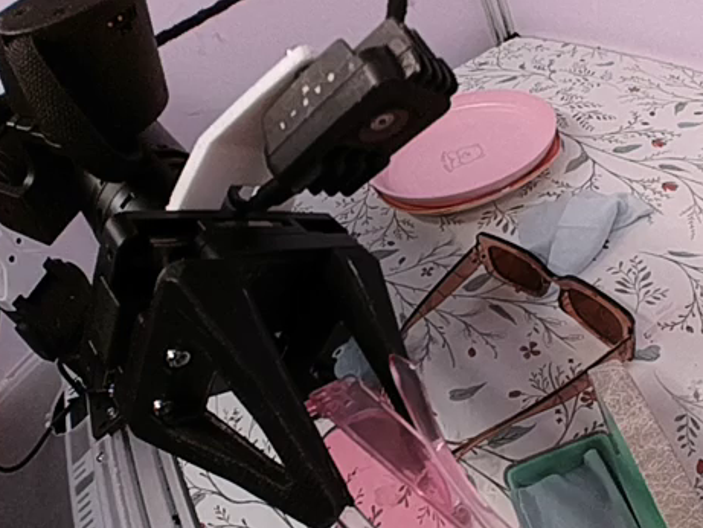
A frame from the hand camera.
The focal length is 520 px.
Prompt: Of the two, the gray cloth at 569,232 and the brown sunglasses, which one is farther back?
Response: gray cloth

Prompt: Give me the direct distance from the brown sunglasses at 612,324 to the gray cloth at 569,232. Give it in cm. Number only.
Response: 10.6

